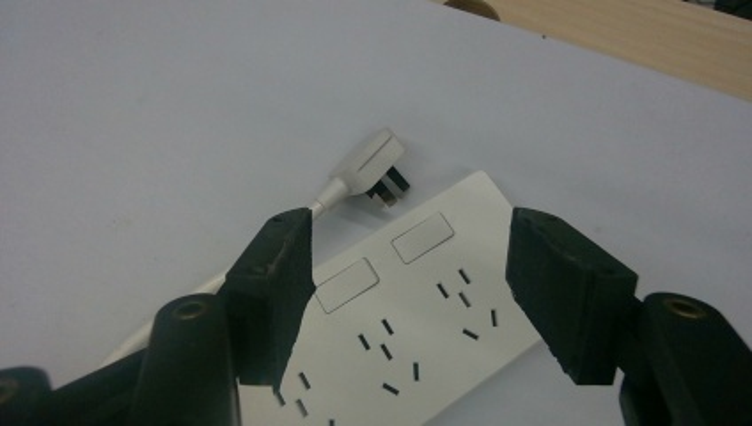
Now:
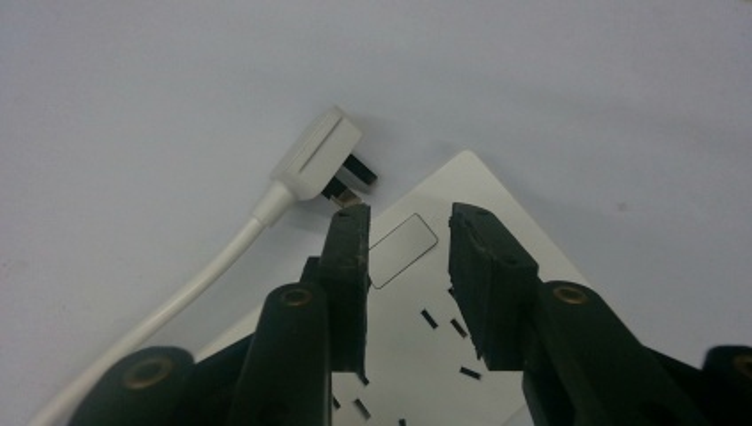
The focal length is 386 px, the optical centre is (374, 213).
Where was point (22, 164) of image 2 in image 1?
[135, 146]
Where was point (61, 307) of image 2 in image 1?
[152, 258]
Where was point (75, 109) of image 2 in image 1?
[180, 109]
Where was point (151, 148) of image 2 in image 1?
[236, 145]
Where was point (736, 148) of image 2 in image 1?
[690, 195]
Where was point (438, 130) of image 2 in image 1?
[460, 156]
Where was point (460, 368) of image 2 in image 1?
[462, 330]
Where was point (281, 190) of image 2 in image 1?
[340, 184]
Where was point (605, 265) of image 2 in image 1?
hidden
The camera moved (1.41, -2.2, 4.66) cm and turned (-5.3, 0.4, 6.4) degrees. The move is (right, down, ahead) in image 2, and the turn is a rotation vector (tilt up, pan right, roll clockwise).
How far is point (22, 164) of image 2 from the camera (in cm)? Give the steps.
In image 1: (135, 146)
Lens distortion: small
With the camera's turn undone = (135, 146) rotated by (5.3, -0.4, -6.4) degrees = (119, 136)
Parallax in x = 119 - 22 = 97 px
Pixels from centre = 119 - 374 = -255 px
Depth = (focal length * move right - pixels from centre * move ahead) / parallax = (386 * 1.41 - (-255) * 4.66) / 97 = (544.26 - (-1188.3)) / 97 = 1732.56 / 97 = 17.9 cm
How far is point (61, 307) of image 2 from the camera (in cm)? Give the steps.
In image 1: (152, 258)
Lens distortion: small
With the camera's turn undone = (152, 258) rotated by (5.3, -0.4, -6.4) degrees = (155, 247)
Parallax in x = 155 - 61 = 94 px
Pixels from centre = 155 - 374 = -219 px
Depth = (focal length * move right - pixels from centre * move ahead) / parallax = (386 * 1.41 - (-219) * 4.66) / 94 = (544.26 - (-1020.54)) / 94 = 1564.8 / 94 = 16.6 cm
